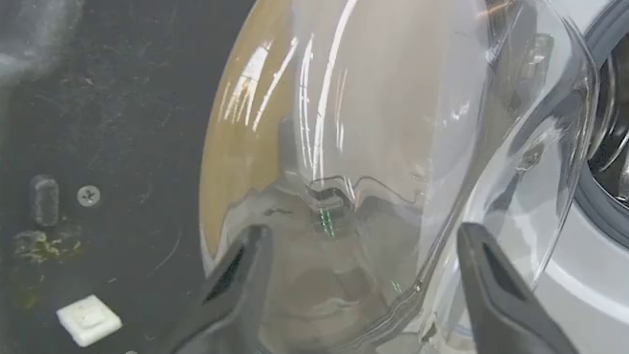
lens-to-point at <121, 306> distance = 20.6 cm
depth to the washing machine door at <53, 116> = 17.0 cm
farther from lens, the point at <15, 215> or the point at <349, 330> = the point at <349, 330>
